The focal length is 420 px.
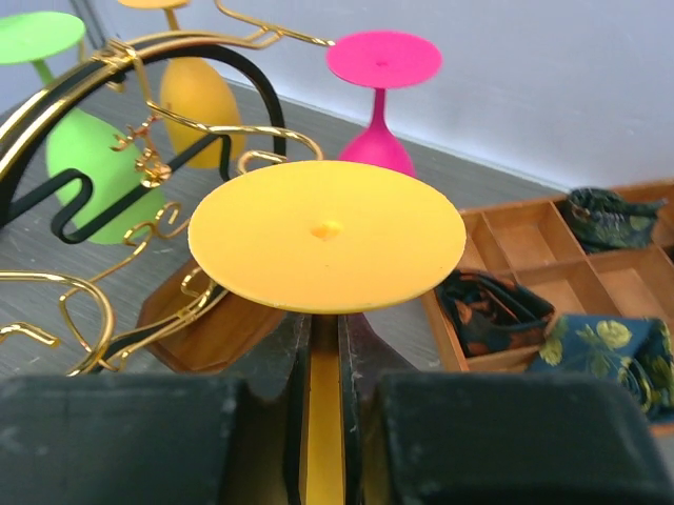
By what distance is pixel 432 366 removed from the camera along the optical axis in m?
0.418

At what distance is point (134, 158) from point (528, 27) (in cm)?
43.8

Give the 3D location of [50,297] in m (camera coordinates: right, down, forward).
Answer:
(-0.324, 0.046, 0.471)

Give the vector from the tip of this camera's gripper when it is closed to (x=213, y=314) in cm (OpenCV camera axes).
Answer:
(-12.2, 4.2, 28.4)

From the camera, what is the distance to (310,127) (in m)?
0.635

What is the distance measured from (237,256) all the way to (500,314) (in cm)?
34.8

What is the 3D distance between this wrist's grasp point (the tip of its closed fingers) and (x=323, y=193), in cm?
4.3

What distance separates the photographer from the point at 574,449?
1.20 inches

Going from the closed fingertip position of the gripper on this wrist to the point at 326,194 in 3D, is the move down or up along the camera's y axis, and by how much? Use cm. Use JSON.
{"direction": "up", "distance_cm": 3.7}

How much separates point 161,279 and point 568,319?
1.400 ft

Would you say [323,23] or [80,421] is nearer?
[80,421]

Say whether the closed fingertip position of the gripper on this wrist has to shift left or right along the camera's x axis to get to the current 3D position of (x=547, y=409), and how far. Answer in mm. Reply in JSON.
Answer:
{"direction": "right", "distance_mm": 19}

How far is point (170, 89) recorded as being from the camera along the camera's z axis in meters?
0.401

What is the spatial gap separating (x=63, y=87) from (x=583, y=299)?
1.608ft

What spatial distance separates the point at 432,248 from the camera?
0.366ft

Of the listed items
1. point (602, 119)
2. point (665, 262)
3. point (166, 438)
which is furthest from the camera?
point (602, 119)

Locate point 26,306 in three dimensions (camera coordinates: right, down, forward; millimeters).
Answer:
(-346, 56, 464)

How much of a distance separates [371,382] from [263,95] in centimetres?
31.8

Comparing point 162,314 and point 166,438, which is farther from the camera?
point 162,314

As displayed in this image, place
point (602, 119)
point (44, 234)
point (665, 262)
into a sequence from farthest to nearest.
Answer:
point (44, 234) → point (602, 119) → point (665, 262)

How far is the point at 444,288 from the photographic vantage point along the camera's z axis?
40.7 centimetres

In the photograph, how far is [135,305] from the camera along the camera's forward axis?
18.22 inches

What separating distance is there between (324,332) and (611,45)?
1.632 ft

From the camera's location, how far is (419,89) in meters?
0.578

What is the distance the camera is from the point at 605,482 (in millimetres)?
29

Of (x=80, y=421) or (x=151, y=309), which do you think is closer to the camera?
(x=80, y=421)

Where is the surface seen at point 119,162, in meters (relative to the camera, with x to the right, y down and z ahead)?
(-0.176, -0.079, 0.341)
